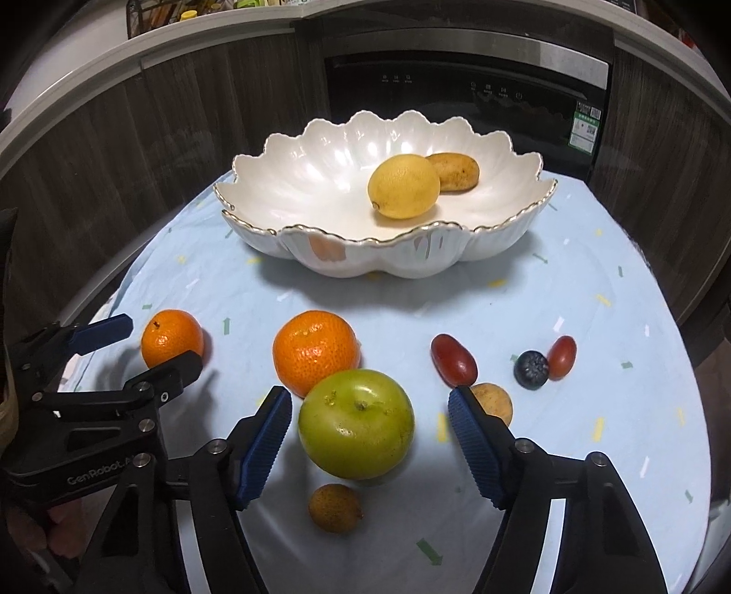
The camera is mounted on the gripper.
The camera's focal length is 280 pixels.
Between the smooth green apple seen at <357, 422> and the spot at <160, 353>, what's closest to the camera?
I'd say the smooth green apple seen at <357, 422>.
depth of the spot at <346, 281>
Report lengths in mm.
The depth is 200 millimeters.
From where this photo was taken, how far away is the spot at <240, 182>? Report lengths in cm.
That's 21.5 centimeters.
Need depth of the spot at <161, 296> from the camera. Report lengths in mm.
202 millimeters from the camera.
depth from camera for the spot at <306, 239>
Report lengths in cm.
The depth is 13.0 centimeters.
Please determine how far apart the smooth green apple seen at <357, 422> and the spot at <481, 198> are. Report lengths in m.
Around 0.243 meters.
